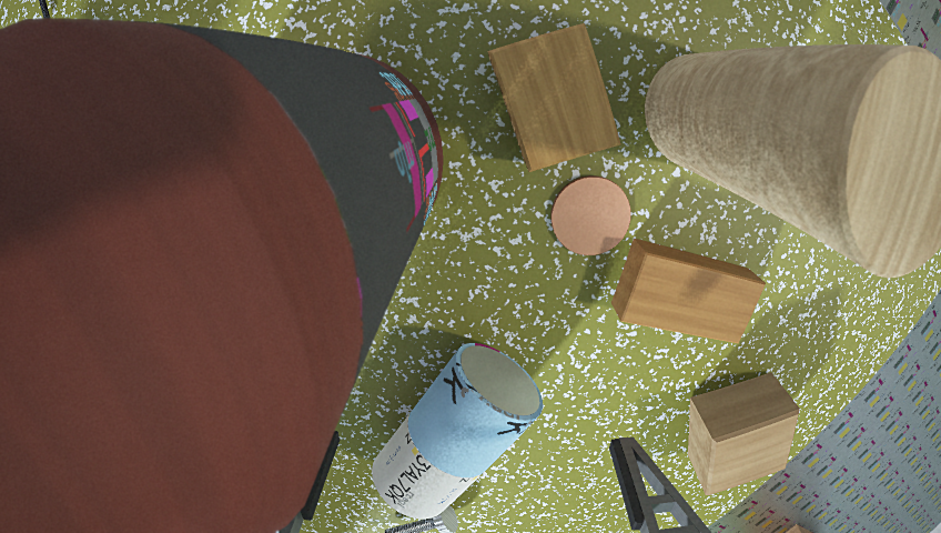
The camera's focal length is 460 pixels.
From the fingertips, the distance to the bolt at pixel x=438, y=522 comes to 0.082 m.
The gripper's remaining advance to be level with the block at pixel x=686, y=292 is 0.024 m.
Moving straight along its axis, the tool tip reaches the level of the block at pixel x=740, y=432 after 0.011 m.
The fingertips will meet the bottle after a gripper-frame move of 0.017 m to the left, 0.084 m up and 0.070 m back.
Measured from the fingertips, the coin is 0.075 m away.
